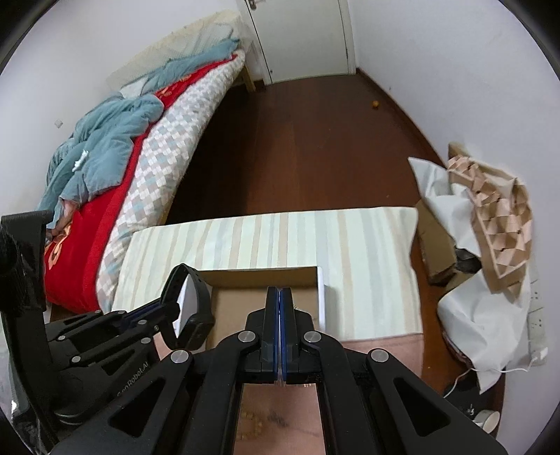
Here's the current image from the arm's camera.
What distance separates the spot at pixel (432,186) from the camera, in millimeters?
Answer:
577 millimeters
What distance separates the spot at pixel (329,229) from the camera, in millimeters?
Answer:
334 millimeters
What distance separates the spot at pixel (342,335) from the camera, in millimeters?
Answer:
253 millimeters
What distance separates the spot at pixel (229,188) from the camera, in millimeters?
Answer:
1071 millimeters
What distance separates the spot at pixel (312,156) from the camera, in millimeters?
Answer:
1059 millimeters
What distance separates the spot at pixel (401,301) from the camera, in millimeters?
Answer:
253 millimeters
